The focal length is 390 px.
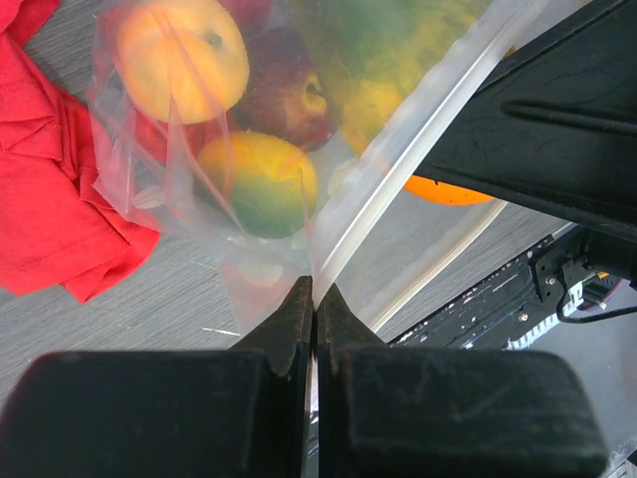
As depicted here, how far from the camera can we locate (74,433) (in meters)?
0.031

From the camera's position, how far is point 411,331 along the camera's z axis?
0.427 m

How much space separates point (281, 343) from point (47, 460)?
0.058 metres

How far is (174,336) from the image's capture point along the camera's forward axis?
13.11 inches

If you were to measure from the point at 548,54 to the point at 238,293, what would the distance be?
291 mm

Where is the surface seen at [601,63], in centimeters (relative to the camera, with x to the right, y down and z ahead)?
(6.8, -4.2, 9.2)

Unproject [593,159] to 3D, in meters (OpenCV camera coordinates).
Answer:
(0.070, -0.021, 0.099)

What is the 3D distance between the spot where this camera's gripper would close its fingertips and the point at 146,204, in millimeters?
184

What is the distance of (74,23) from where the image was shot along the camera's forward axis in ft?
0.825

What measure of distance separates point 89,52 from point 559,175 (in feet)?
0.948

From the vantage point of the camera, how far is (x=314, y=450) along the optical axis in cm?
42.0

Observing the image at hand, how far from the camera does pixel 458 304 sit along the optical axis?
441mm

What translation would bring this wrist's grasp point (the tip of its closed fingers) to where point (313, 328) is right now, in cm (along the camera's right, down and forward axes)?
(0.1, 0.6, -4.7)

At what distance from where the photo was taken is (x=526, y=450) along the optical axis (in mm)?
30

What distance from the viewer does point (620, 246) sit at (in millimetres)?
436

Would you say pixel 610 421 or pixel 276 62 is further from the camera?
pixel 610 421

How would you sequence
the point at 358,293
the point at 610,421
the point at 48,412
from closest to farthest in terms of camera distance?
the point at 48,412, the point at 358,293, the point at 610,421

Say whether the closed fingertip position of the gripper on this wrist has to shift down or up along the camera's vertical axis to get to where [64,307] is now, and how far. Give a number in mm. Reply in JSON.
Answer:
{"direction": "down", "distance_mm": 34}

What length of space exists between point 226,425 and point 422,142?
0.322 feet

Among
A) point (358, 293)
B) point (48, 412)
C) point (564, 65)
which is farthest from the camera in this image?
point (358, 293)

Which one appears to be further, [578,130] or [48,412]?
[578,130]

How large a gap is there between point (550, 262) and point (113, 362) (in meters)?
0.523

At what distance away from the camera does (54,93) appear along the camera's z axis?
0.808 feet

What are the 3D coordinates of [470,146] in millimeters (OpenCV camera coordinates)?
(46, -29, 119)

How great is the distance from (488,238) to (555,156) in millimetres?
350

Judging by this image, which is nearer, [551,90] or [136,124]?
[551,90]

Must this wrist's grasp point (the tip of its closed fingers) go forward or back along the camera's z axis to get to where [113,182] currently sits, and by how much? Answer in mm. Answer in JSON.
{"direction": "forward", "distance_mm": 122}
